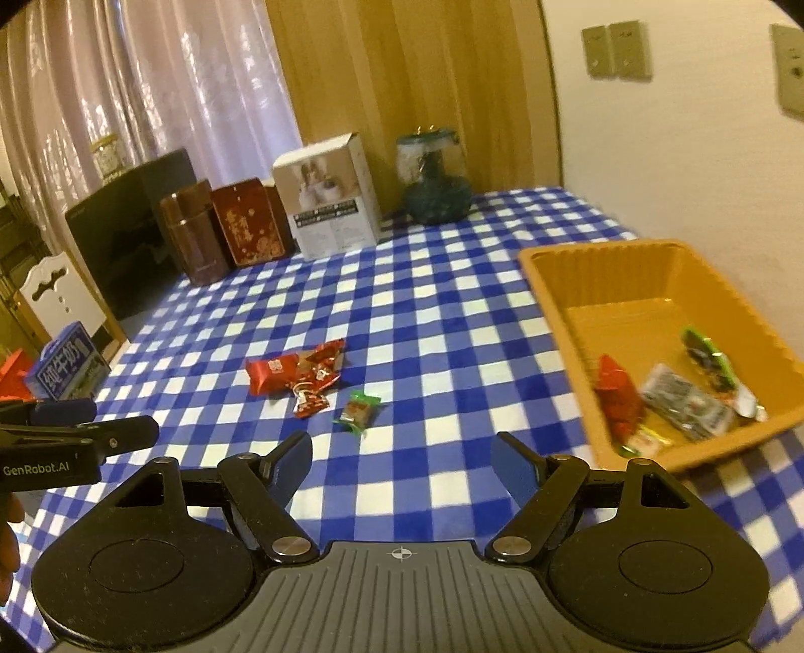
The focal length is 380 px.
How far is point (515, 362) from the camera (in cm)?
33.6
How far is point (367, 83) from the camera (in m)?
0.552
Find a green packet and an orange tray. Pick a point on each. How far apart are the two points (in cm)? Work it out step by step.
Green packet: pixel (358, 413), depth ≈ 31.3 cm
Orange tray: pixel (621, 300), depth ≈ 36.4 cm
Gap in the image plane ≈ 30.0 cm
Depth gap = 36.4 - 31.3 = 5.1 cm
Distance = sqrt(gap in the image plane^2 + depth gap^2) = sqrt(30.0^2 + 5.1^2) = 30.4 cm
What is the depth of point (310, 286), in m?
0.545
